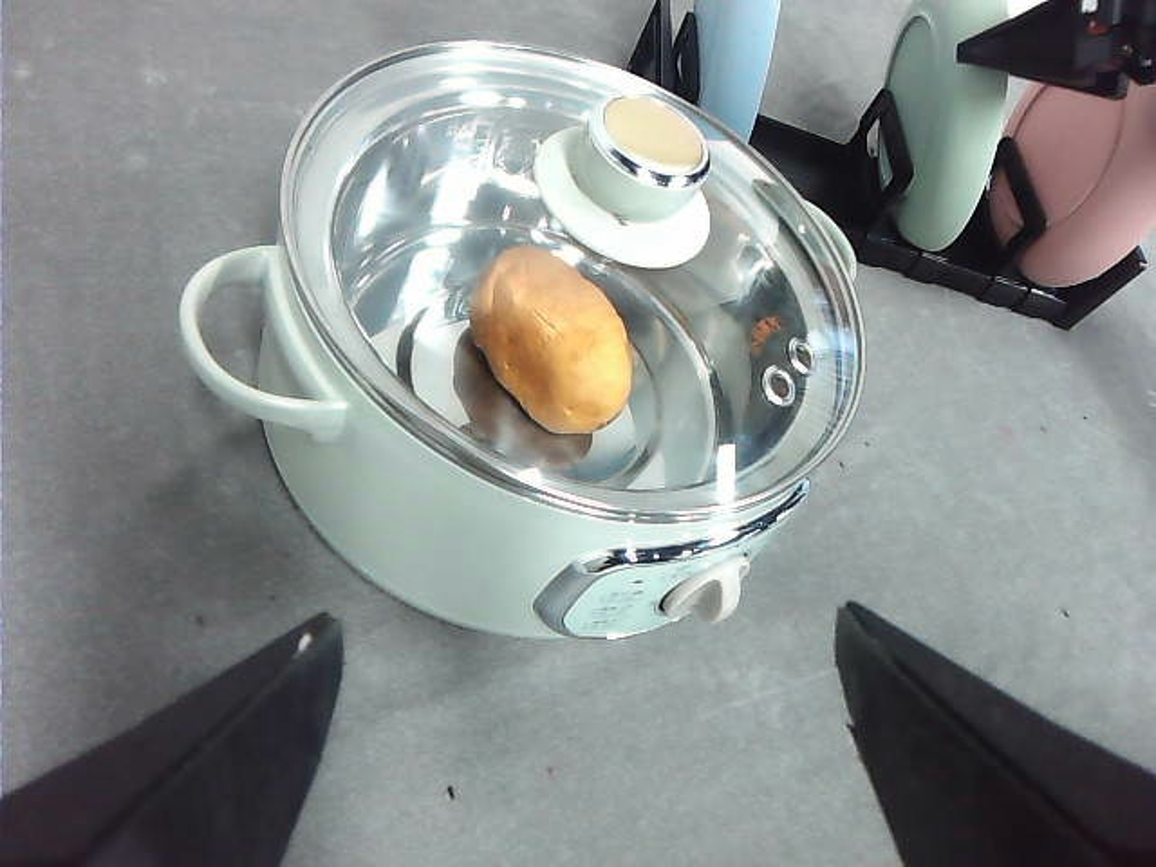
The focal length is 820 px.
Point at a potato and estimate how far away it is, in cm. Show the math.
Position in the image: (551, 338)
Opposite edges: (490, 268), (618, 413)
Apparent span = sqrt((618 - 490)**2 + (413 - 268)**2) = 193 px
True span ~ 8.7 cm
Depth = focal length * true span / apparent span = 820 * 8.7 / 193 = 37.0 cm
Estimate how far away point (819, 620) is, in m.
0.449
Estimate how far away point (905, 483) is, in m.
0.530
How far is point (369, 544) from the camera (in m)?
0.323
